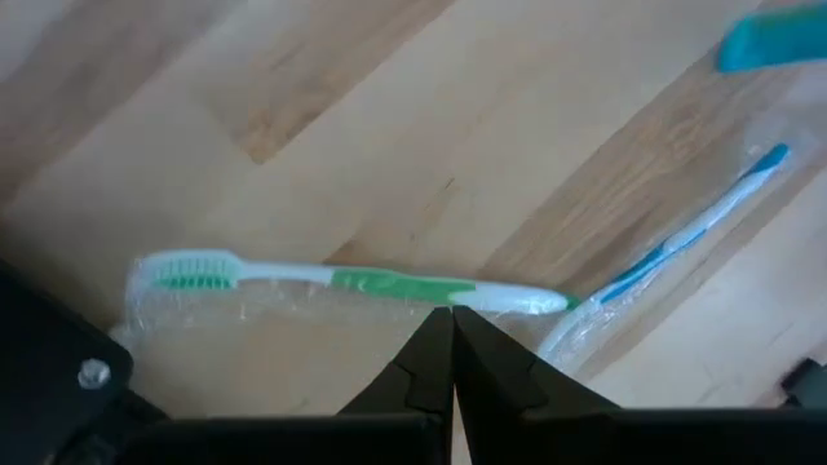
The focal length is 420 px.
In the left-right direction, the green-and-white toothbrush at (349,279) is displaced from the claw by 0.04 m to the left.
The distance from the camera to the green-and-white toothbrush at (349,279) is 0.17 m.
